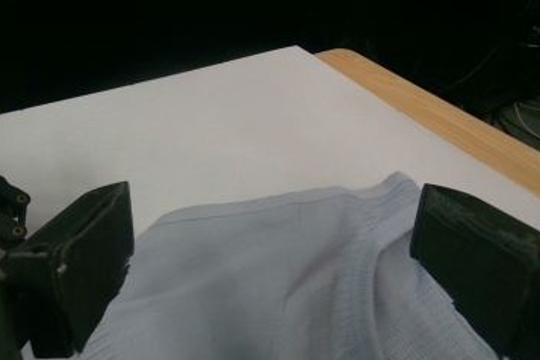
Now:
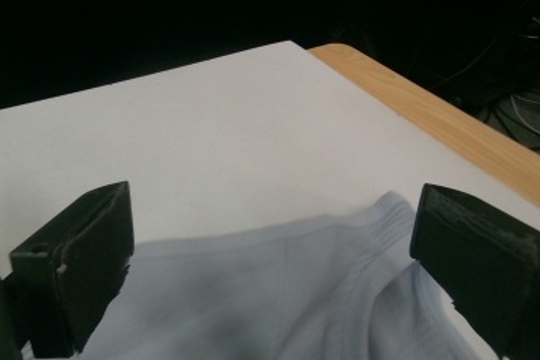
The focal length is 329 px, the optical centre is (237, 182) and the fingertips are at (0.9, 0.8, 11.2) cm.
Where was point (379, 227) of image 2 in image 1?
[386, 200]
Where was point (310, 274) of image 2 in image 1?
[321, 235]
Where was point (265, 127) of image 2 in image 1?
[275, 121]
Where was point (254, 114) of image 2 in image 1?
[265, 110]
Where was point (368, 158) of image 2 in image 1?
[371, 146]
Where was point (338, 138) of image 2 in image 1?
[343, 130]
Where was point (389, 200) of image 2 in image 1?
[395, 178]
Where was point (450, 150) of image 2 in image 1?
[447, 141]
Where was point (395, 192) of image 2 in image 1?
[401, 172]
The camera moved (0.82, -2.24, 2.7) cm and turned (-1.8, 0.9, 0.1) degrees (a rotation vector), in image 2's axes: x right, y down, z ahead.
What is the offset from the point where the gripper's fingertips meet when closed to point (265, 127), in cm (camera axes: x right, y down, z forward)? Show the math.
In image 1: (275, 121)
Lens distortion: small
With the camera's turn undone = (275, 121) rotated by (1.8, -0.9, -0.1) degrees = (270, 110)
Disparity in y = 110 − 127 = -17 px
Pixels from centre = 110 − 182 = -72 px
Depth = (focal length × move down − pixels from centre × move ahead) ÷ disparity = (329 × (-2.24) − (-72) × 2.7) ÷ (-17) = (-736.96 − (-194.4)) ÷ (-17) = -542.56 ÷ (-17) = 31.9 cm
Right of the camera = (x − centre x) × depth ÷ focal length = (265 − 237) × 31.9 ÷ 329 = 2.7 cm
Down from the camera = (y − centre y) × depth ÷ focal length = (127 − 182) × 31.9 ÷ 329 = -5.3 cm
From the fingertips = (right, down, depth) − fingertips = (2.7, -5.3, 31.9) − (0.9, 0.8, 11.2) = (1.8, -6.1, 20.7) cm
Would closing now pinch that exact spot? no
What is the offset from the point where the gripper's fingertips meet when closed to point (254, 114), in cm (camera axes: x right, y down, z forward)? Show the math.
In image 1: (265, 110)
Lens distortion: small
With the camera's turn undone = (265, 110) rotated by (1.8, -0.9, -0.1) degrees = (260, 99)
Disparity in y = 99 − 114 = -15 px
Pixels from centre = 99 − 182 = -83 px
Depth = (focal length × move down − pixels from centre × move ahead) ÷ disparity = (329 × (-2.24) − (-83) × 2.7) ÷ (-15) = (-736.96 − (-224.1)) ÷ (-15) = -512.86 ÷ (-15) = 34.2 cm
Right of the camera = (x − centre x) × depth ÷ focal length = (254 − 237) × 34.2 ÷ 329 = 1.8 cm
Down from the camera = (y − centre y) × depth ÷ focal length = (114 − 182) × 34.2 ÷ 329 = -7.1 cm
From the fingertips = (right, down, depth) − fingertips = (1.8, -7.1, 34.2) − (0.9, 0.8, 11.2) = (0.9, -7.9, 23.0) cm
Would closing now pinch that exact spot? no
